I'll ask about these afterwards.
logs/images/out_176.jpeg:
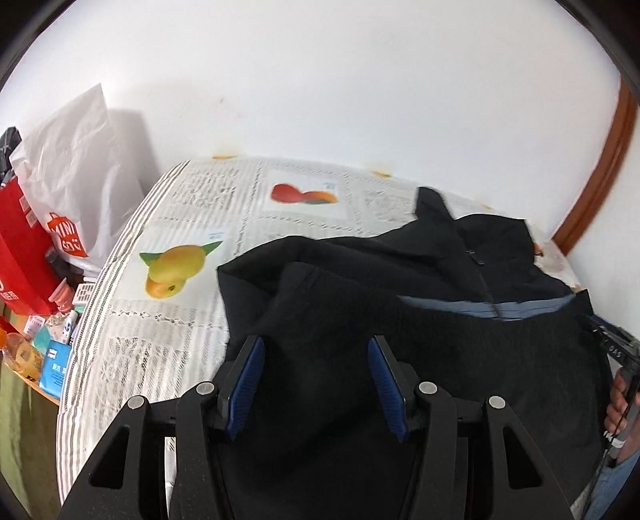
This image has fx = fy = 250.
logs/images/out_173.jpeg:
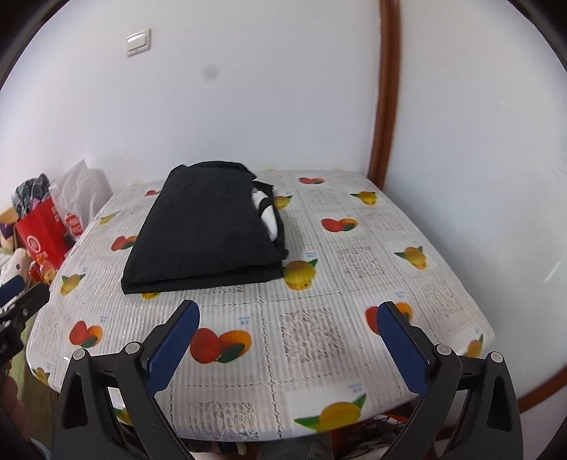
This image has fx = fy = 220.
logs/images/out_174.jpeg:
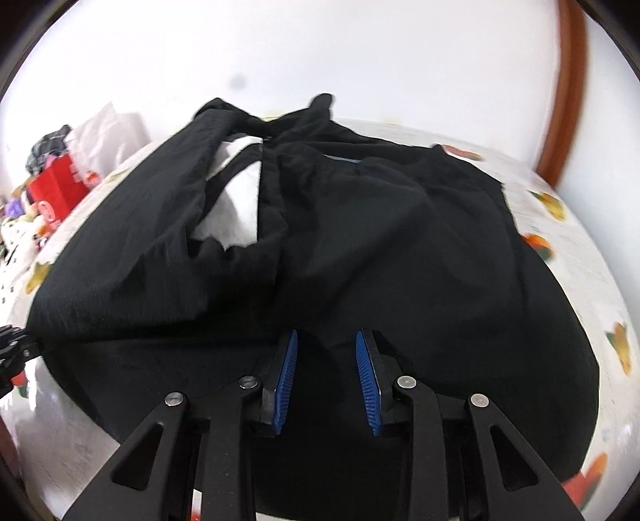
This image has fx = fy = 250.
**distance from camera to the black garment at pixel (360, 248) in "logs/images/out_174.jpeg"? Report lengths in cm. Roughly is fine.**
It's roughly 14 cm from the lens.

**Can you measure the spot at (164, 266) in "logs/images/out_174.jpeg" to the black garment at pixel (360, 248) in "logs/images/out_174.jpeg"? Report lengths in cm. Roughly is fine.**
It's about 11 cm.

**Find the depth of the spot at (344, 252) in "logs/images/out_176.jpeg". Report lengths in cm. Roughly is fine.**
19 cm or so.

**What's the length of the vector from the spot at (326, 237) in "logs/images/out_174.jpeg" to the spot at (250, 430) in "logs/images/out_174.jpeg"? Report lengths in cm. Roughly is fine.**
Roughly 12 cm in a straight line.

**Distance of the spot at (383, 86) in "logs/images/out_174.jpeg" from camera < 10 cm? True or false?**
false

